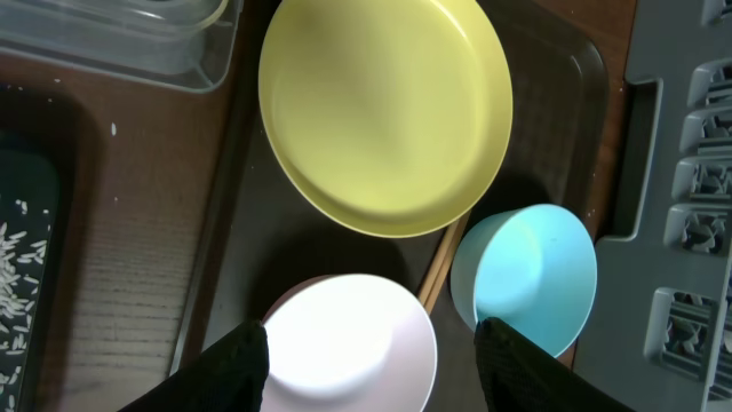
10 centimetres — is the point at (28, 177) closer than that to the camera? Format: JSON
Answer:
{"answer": false}
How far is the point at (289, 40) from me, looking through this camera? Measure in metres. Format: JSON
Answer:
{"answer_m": 0.226}
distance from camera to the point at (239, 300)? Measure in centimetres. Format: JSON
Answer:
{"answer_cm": 23.3}
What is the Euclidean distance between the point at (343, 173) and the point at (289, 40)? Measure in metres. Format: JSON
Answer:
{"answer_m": 0.089}
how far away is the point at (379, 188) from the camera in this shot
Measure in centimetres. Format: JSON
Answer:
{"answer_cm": 26.3}
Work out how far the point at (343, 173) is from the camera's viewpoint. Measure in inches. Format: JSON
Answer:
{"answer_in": 9.9}
